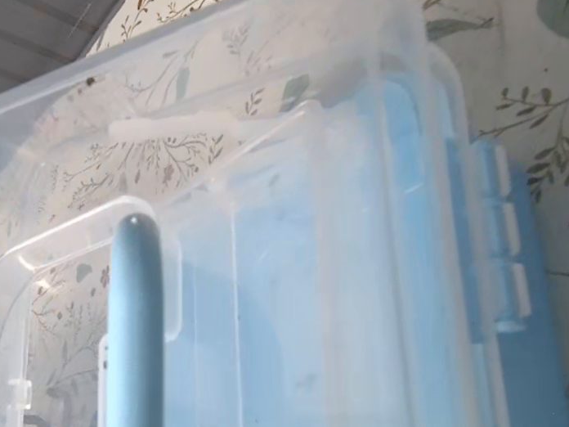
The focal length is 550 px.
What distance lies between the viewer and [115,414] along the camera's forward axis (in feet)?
0.241

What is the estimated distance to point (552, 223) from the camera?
0.747ft

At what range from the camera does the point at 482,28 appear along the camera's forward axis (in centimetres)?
26.6

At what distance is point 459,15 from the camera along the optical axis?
275 mm

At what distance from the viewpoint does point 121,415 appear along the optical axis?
7.3 cm

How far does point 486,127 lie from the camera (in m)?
0.253

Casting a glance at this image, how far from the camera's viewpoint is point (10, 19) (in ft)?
1.840

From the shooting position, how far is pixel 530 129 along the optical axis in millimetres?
242
